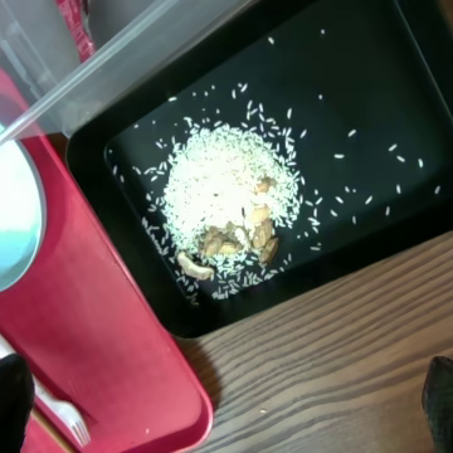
Q1. How far forward, along the gripper's axis, is the white fork seen at 64,410 from the tips of the jaws? (in cm)
A1. Close to 23.1 cm.

Q2. Aligning with the white fork seen at 64,410. Lateral correction? Vertical correction? (in cm)
A2. 17.1 cm to the left and 28.0 cm down in the gripper frame.

Q3. Which way, and how far, should the hand shift sideways to be centered on the black tray seen at 364,52? (in cm)
A3. 9.2 cm to the right to line up with the black tray seen at 364,52.

Q4. Relative to the claw's center line in the wrist camera, how far up or down is the black tray seen at 364,52? (in cm)
A4. Go 6.3 cm up.

Q5. If the end effector travels 46 cm straight along where it's pointed, does it stop short of the black tray seen at 364,52? Write 1 for yes and 0 for no.
A5. 0

